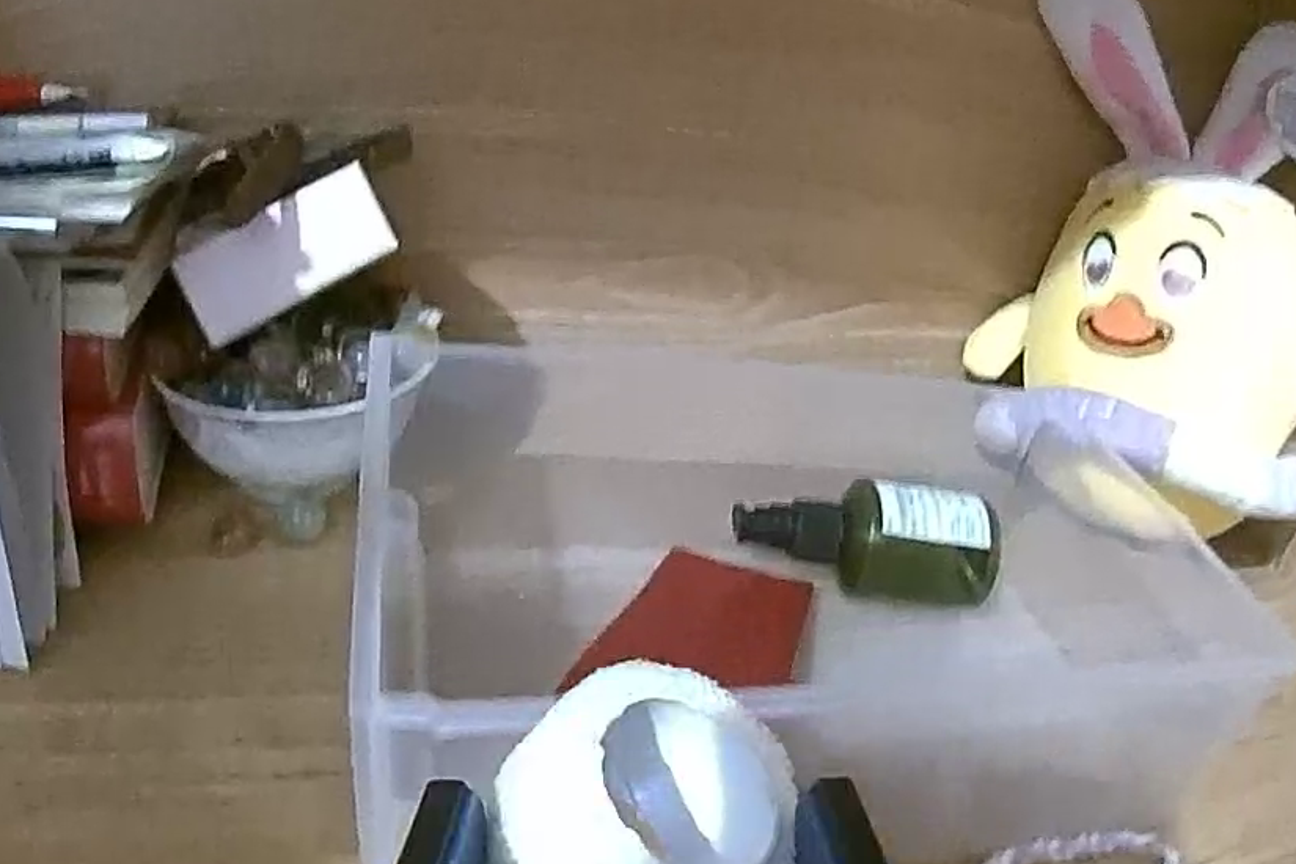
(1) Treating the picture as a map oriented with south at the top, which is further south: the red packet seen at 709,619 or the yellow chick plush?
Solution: The yellow chick plush
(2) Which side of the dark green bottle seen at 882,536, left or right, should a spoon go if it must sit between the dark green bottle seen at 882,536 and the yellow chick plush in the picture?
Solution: Right
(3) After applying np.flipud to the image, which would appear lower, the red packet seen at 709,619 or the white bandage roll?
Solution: The red packet
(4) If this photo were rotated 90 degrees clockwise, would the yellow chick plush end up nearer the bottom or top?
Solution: Bottom
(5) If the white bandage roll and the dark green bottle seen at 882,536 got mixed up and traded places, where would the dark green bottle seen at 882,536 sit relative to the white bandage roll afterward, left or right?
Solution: Left
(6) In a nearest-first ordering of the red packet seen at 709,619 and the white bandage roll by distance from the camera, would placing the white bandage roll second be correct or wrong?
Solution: Wrong
